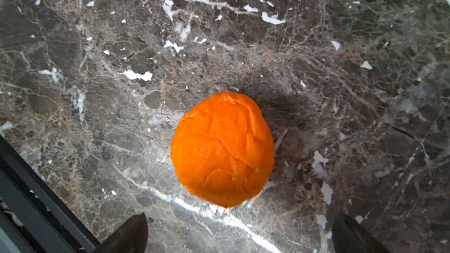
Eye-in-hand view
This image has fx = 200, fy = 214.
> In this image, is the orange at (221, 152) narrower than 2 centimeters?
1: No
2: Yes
1
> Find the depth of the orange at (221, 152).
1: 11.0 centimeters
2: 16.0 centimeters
1
